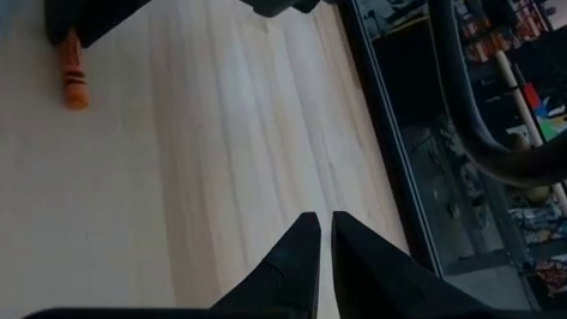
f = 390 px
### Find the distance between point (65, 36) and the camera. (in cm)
About 18.0 centimetres.

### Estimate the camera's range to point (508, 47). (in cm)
About 247.3 centimetres.

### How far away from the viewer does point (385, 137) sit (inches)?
About 16.7 inches.

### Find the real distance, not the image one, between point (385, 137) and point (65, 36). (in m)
About 0.324 metres.

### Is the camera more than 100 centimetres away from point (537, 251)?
Yep.

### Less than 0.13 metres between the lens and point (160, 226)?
Nope.

